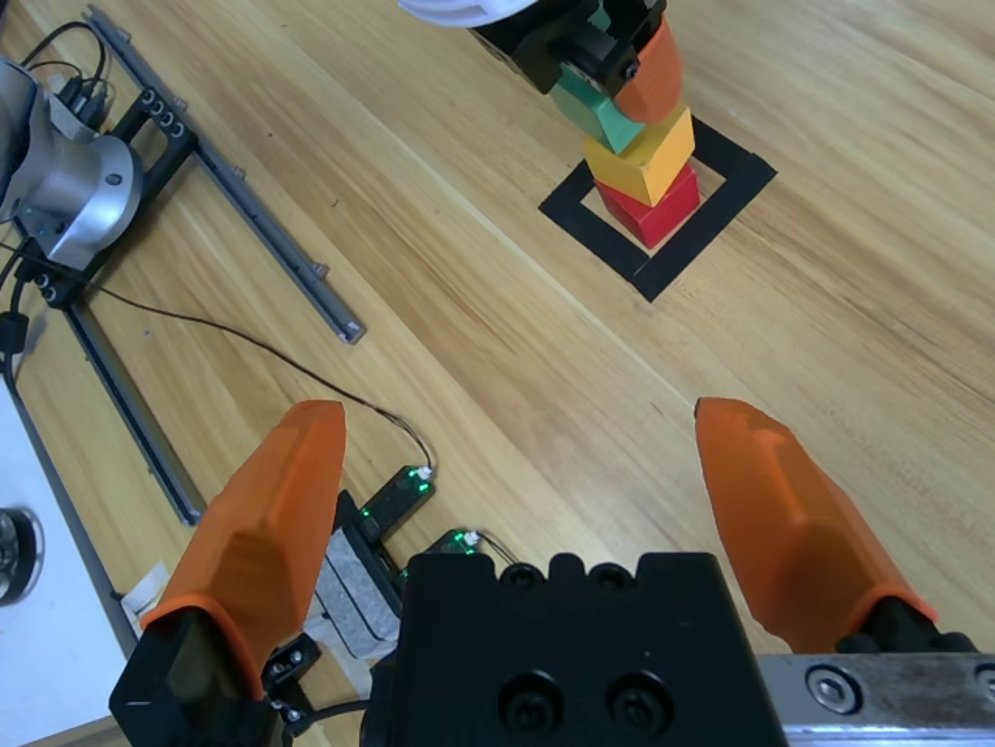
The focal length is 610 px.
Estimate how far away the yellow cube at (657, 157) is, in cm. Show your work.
Physical size ≈ 5.2 cm
Opposite edges: (597, 180), (693, 145)
Apparent size = √((693 - 597)² + (180 - 145)²) = 102 px
Depth = focal length × physical size / apparent size = 610 × 5.2 / 102 = 31.1 cm
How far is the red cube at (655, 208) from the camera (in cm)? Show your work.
Physical size ≈ 5.0 cm
Opposite edges: (614, 216), (700, 200)
Apparent size = √((700 - 614)² + (216 - 200)²) = 87 px
Depth = focal length × physical size / apparent size = 610 × 5.0 / 87 = 35.1 cm
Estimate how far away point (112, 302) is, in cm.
54.8
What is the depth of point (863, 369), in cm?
31.4
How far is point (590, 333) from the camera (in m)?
0.374
